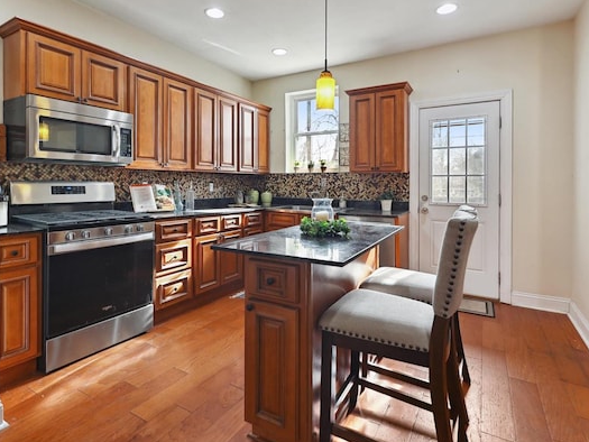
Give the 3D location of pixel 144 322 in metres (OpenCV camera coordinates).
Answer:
(-1.23, 0.83, 2.86)

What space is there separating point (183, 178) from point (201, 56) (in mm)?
1524

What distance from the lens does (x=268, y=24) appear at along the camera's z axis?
346 centimetres

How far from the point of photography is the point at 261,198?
513 centimetres

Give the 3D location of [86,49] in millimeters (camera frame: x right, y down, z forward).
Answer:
(-1649, -1357, 2745)

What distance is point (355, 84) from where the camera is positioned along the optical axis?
4.55 meters

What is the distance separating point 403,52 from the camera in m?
4.23

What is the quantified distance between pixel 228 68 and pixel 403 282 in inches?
153

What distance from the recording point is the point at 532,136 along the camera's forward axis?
366cm

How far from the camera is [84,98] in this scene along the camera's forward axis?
276 centimetres

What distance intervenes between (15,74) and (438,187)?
4.01 metres

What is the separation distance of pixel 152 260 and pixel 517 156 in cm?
366

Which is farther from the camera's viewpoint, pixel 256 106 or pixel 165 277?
pixel 256 106

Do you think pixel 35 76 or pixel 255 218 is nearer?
pixel 35 76

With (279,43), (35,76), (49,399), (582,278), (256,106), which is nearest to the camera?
(49,399)

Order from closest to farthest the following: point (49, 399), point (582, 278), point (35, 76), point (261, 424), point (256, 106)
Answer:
point (261, 424) → point (49, 399) → point (35, 76) → point (582, 278) → point (256, 106)

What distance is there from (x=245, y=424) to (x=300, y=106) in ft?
13.9

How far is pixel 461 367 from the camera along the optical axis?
2.26m

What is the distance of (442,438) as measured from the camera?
4.59ft

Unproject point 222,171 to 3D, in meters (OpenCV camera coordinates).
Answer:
(-0.87, -0.60, 4.25)

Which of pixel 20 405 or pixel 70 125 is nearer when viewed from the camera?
pixel 20 405

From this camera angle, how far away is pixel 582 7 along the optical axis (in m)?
3.18

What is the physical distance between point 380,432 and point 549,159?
3.19 meters
